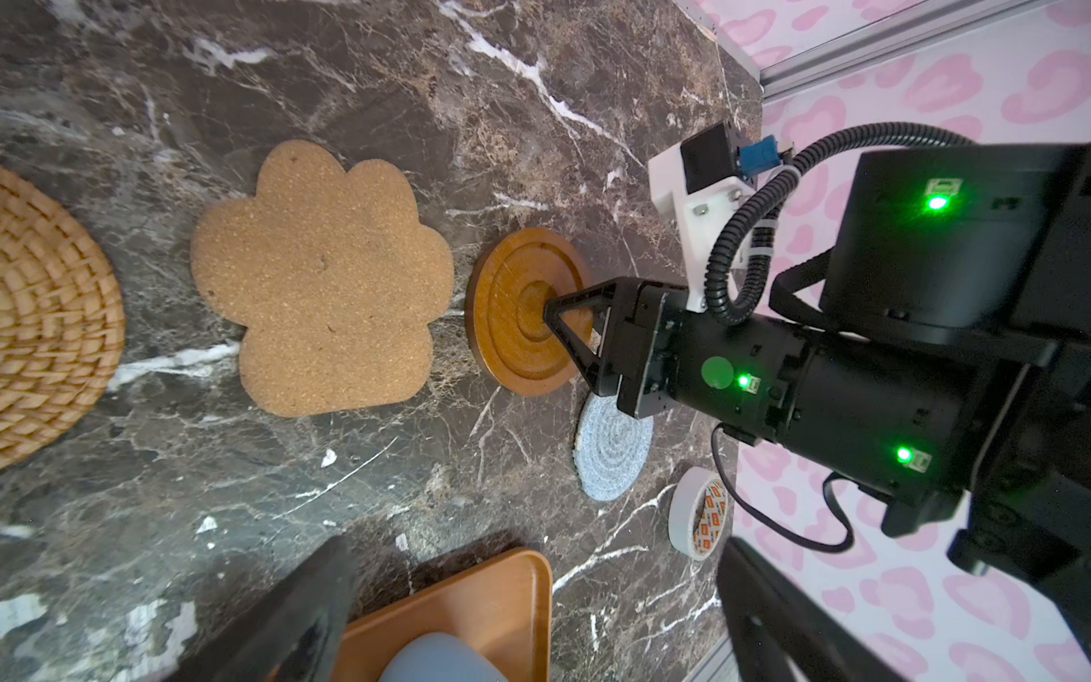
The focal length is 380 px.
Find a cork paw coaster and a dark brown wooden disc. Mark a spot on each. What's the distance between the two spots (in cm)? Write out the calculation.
Cork paw coaster: pixel (320, 263), depth ≈ 18.4 cm
Dark brown wooden disc: pixel (532, 268), depth ≈ 26.1 cm
Gap across the image ≈ 10.2 cm
Depth gap = 26.1 - 18.4 = 7.7 cm
Distance = √(gap across the image² + depth gap²) = √(10.2² + 7.7²) = 12.8 cm
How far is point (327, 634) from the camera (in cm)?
8.3
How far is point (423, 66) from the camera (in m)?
0.214
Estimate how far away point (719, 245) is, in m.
0.167
